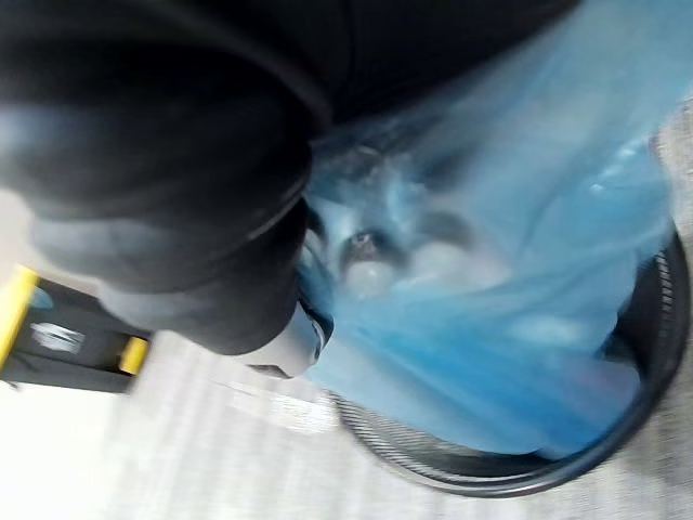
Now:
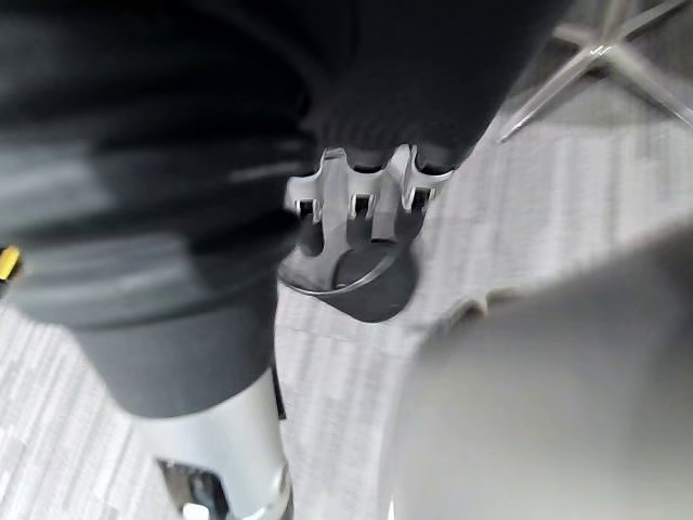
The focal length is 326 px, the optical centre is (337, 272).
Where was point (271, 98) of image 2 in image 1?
on the gripper
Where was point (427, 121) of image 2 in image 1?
on the gripper
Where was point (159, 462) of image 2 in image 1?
on the gripper
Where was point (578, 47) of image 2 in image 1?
out of view
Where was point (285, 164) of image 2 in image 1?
on the gripper
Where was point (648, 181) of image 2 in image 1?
out of view
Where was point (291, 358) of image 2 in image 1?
[391, 479]
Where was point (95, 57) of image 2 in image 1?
on the gripper
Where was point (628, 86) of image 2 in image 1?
out of view
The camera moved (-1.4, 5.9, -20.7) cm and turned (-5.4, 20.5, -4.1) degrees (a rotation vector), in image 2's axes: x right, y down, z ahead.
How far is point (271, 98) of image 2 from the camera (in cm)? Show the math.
In image 1: it moves with the camera, so can't triangulate
Depth ≈ 4.7 cm
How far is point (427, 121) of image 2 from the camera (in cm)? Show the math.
In image 1: it moves with the camera, so can't triangulate
Depth ≈ 6.7 cm
